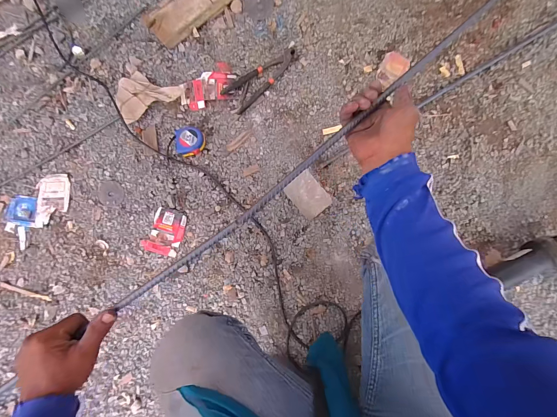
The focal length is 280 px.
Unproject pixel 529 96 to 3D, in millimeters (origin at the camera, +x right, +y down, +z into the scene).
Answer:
(618, -277, 701)

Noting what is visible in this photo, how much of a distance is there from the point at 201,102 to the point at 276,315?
0.575 m

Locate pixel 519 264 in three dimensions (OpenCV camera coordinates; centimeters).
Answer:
(54.5, 12.8, 64.1)

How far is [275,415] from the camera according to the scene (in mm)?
371

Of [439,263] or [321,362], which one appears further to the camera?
[321,362]

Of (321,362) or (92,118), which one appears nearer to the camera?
(321,362)

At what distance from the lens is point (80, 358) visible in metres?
0.335

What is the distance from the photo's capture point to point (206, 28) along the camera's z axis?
29.75 inches

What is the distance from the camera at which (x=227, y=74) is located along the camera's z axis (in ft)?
2.447

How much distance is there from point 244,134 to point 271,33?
0.282 m

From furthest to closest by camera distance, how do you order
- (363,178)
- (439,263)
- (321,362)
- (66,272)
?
(66,272) > (321,362) > (363,178) > (439,263)

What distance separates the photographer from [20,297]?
702 millimetres

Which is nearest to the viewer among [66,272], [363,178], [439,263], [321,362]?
[439,263]

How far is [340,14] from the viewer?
29.46 inches

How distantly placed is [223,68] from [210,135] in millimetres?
183

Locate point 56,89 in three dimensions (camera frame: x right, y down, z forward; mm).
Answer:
(-597, -320, 762)

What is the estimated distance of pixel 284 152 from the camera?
2.396 ft

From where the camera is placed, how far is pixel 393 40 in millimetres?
737

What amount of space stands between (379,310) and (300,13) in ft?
2.469

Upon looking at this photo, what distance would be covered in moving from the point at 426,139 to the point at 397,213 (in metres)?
0.485

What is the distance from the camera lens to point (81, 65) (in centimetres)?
75.8

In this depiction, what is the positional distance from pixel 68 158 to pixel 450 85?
1.007 metres

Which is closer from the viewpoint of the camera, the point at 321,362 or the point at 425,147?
the point at 321,362
